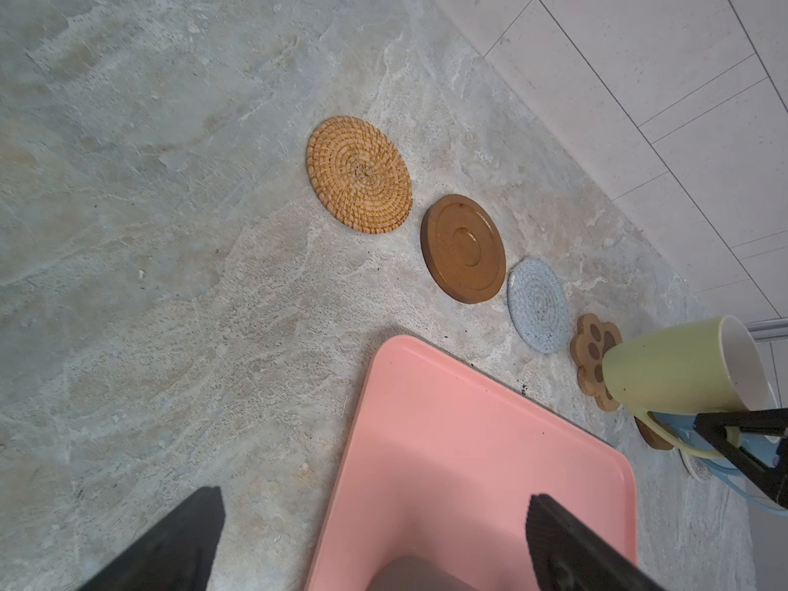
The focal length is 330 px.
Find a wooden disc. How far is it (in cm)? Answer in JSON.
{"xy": [464, 249], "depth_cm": 34.2}
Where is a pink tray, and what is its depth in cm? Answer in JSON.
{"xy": [431, 435], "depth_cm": 28.2}
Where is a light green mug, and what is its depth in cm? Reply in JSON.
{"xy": [675, 374], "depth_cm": 32.2}
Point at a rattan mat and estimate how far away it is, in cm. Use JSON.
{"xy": [359, 174], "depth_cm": 29.8}
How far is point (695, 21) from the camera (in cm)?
40.0
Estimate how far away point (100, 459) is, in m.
0.178
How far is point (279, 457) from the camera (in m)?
0.221
